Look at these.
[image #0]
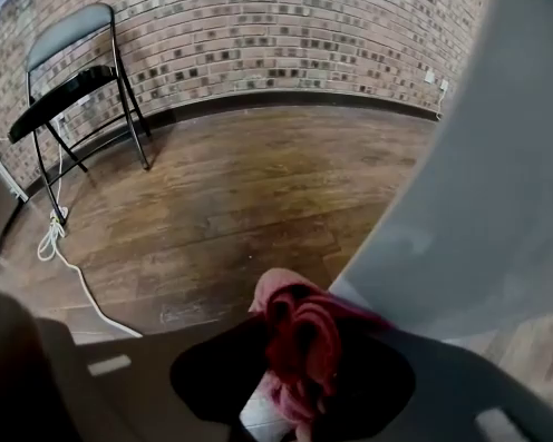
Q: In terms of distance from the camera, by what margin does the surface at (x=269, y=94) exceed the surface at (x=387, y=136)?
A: 0.168 m
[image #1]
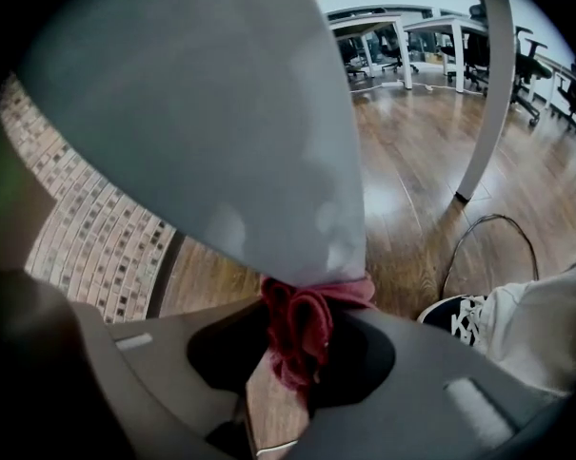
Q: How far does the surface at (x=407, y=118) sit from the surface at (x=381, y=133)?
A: 0.283 m
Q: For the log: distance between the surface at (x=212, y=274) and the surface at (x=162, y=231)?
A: 0.579 m
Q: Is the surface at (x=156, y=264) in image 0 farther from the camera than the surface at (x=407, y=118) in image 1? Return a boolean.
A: False
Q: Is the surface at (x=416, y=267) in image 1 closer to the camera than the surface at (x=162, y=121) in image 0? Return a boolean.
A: True
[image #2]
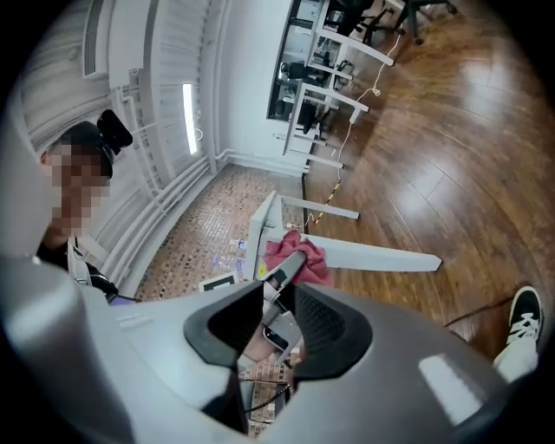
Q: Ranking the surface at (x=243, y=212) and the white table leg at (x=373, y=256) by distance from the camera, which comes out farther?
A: The surface at (x=243, y=212)
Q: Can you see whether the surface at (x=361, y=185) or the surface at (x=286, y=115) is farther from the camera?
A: The surface at (x=286, y=115)
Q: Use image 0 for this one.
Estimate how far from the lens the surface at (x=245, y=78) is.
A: 0.777 m
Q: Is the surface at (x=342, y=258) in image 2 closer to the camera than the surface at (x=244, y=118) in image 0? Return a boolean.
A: True
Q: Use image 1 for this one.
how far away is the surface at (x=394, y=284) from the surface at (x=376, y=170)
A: 0.441 m
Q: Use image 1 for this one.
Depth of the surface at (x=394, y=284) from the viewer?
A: 0.294 m
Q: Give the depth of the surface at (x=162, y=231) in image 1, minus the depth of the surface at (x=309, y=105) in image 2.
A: -1.146 m
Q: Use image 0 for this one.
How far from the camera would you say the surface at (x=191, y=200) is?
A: 0.423 m
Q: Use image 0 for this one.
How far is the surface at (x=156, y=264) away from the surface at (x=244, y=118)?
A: 0.787 m
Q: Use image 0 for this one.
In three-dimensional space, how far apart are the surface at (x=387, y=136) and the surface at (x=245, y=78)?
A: 0.813 m
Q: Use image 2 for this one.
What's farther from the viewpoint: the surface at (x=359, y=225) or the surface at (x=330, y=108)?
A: The surface at (x=330, y=108)
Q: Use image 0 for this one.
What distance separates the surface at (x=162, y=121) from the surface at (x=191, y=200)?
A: 0.796 m
